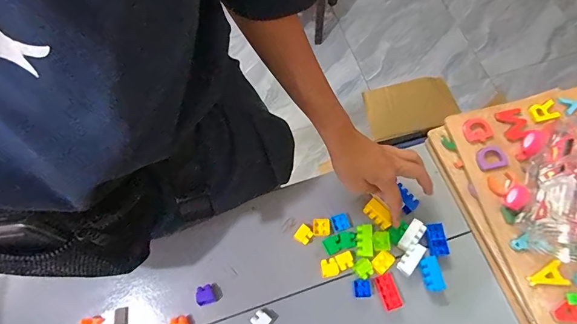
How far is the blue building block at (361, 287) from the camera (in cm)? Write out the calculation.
Edges: (360, 278), (360, 298)
True size ≈ 2.3 cm
Size in the image = 298 - 278 = 20 px
Focal length ≈ 350 px
Distance = focal length · true size / size in the image = 350 · 2.3 / 20 = 40.2 cm
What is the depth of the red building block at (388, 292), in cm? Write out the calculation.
Edges: (381, 274), (395, 309)
True size ≈ 4.6 cm
Size in the image = √((395 - 381)² + (309 - 274)²) = 38 px
Distance = focal length · true size / size in the image = 350 · 4.6 / 38 = 42.4 cm
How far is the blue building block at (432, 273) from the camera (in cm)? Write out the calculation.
Edges: (426, 256), (437, 292)
True size ≈ 4.6 cm
Size in the image = √((437 - 426)² + (292 - 256)²) = 38 px
Distance = focal length · true size / size in the image = 350 · 4.6 / 38 = 42.4 cm
